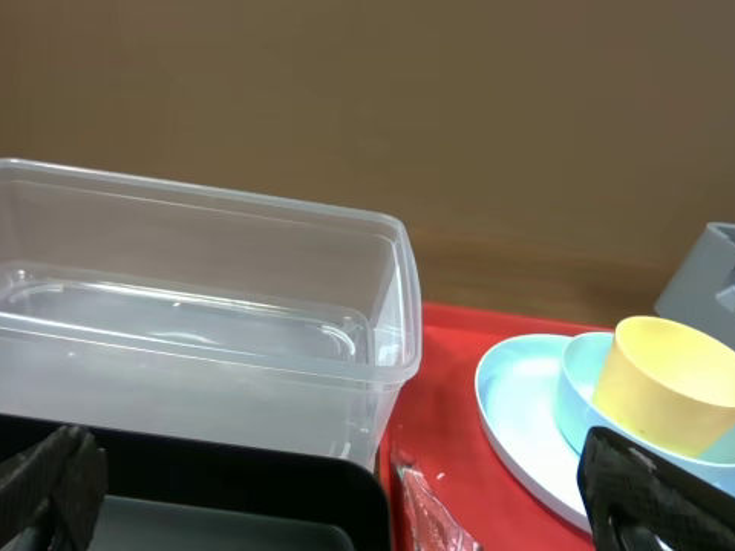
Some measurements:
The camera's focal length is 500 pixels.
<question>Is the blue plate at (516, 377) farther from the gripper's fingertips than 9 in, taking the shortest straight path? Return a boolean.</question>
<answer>true</answer>
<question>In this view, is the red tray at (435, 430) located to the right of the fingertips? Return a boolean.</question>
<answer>true</answer>
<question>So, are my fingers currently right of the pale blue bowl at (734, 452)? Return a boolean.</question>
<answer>false</answer>
